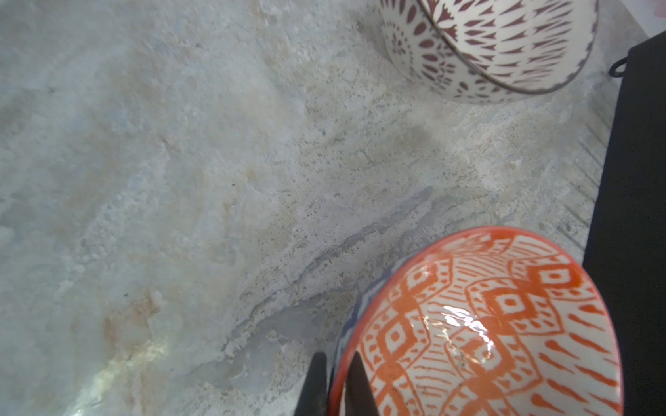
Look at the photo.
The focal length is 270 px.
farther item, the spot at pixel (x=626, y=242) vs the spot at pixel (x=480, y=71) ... The spot at pixel (x=626, y=242).
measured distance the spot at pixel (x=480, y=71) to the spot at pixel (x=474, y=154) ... 8.5 cm.
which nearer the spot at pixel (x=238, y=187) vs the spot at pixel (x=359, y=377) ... The spot at pixel (x=359, y=377).
